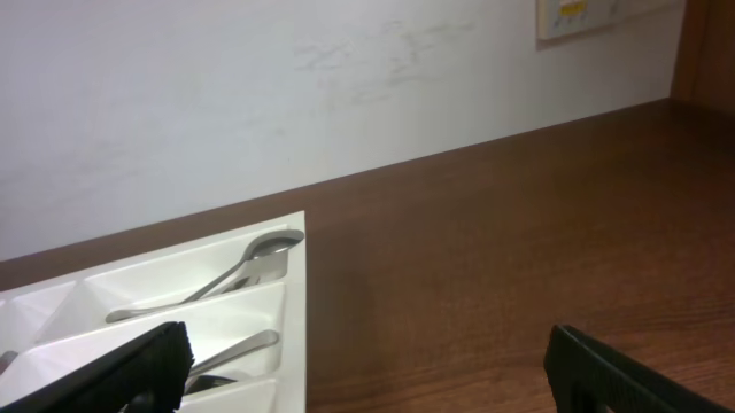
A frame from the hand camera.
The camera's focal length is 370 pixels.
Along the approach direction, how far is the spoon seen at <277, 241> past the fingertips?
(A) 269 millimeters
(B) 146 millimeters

(A)

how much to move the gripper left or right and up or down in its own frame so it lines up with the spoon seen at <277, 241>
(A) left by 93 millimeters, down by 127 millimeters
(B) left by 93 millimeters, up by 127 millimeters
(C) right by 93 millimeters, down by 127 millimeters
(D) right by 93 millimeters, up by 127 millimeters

(A)

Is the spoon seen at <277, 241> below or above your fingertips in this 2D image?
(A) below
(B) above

(B)

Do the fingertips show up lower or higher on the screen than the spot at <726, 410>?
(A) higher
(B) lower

(A)

